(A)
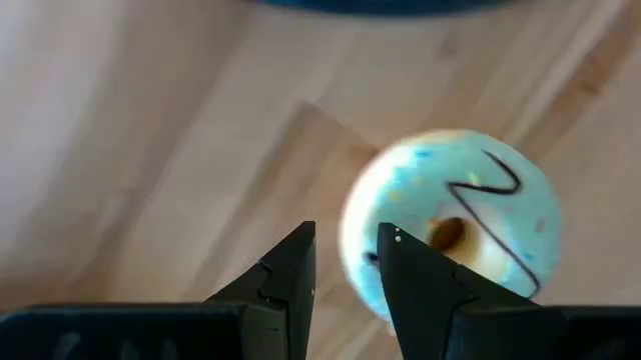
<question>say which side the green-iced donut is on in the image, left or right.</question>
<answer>right</answer>
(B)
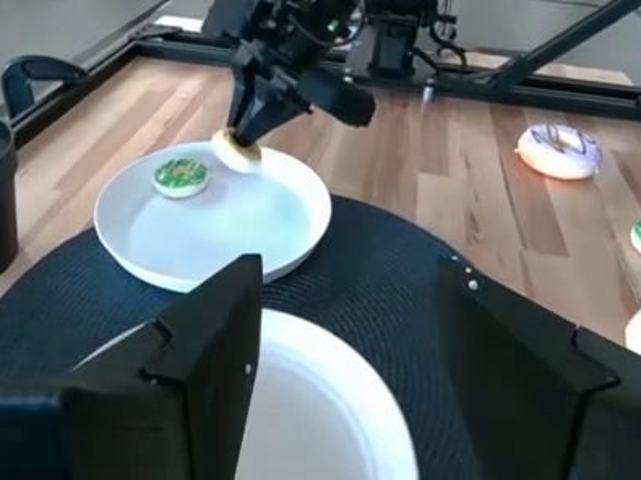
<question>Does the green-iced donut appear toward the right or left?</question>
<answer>left</answer>
